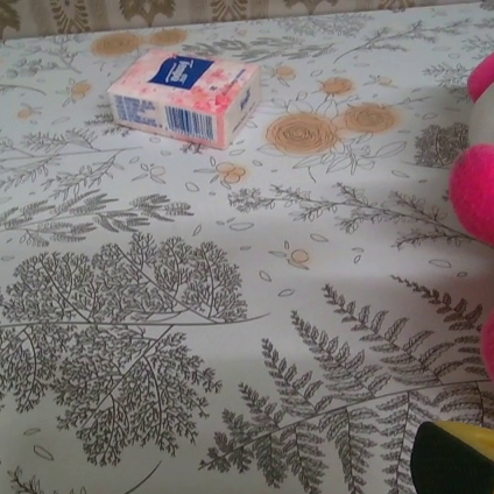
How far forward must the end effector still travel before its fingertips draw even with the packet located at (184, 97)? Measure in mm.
~194 mm.
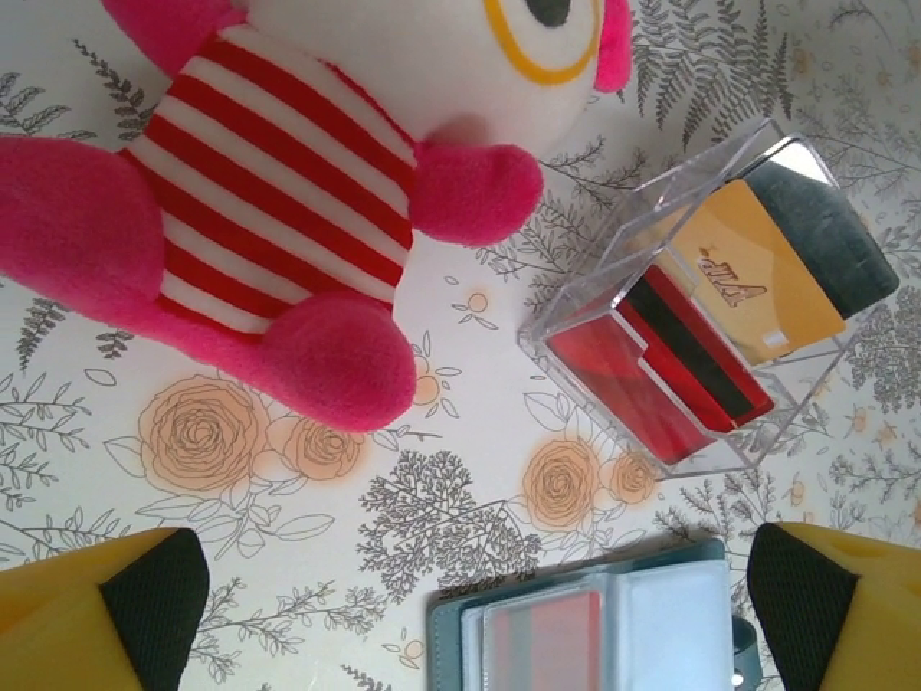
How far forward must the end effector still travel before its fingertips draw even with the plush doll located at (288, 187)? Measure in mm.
~72 mm.
